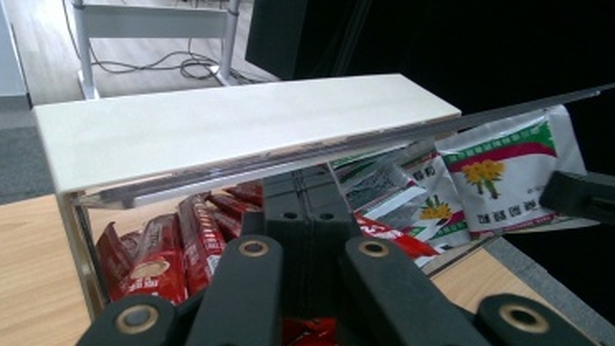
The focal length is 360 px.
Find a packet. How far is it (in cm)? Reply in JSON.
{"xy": [501, 158], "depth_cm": 22.2}
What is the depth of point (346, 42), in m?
1.430
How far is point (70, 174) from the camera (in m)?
0.137
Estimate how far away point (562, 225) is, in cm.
22.0
